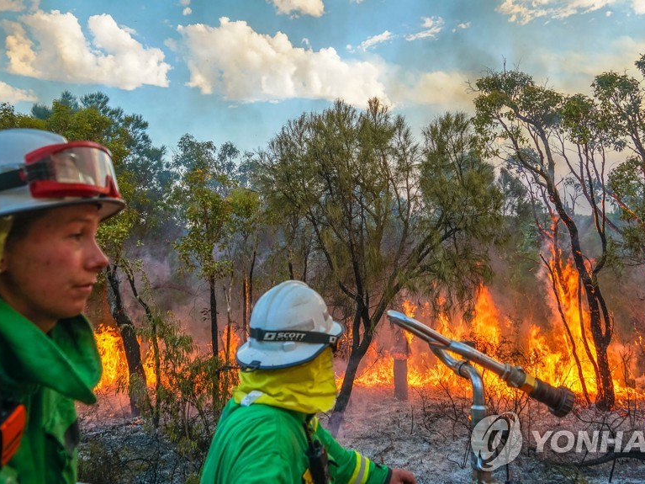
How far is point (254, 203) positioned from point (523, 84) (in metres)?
9.22

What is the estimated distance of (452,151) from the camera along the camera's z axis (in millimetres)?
13510

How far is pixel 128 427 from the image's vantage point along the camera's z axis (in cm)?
1462

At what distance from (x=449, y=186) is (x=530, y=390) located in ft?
37.0

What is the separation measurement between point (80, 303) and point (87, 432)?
15.4m

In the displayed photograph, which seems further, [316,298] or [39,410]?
[316,298]

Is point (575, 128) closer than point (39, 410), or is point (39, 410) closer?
point (39, 410)

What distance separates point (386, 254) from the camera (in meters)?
14.3

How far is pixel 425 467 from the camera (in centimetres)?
1050

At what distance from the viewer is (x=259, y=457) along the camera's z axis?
6.49 ft

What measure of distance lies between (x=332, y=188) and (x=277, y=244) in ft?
9.78

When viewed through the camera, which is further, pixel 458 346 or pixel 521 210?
pixel 521 210

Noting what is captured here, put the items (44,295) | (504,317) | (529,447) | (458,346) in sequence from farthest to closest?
(504,317)
(529,447)
(458,346)
(44,295)

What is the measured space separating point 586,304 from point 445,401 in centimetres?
710

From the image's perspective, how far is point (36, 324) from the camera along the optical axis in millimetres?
1369

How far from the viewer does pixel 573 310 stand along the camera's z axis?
16.3 metres

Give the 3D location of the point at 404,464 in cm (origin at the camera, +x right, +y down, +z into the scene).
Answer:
(197, 529, 1076)

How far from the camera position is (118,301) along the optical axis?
14.4 metres

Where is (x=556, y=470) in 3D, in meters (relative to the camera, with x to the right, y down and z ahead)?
(4.81, 4.70, 9.13)

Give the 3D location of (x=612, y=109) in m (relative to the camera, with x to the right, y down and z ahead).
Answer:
(8.29, -3.79, 12.59)

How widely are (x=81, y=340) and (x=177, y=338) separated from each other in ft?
26.5

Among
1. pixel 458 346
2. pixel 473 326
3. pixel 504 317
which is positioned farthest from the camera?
pixel 504 317

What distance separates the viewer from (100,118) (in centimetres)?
1352
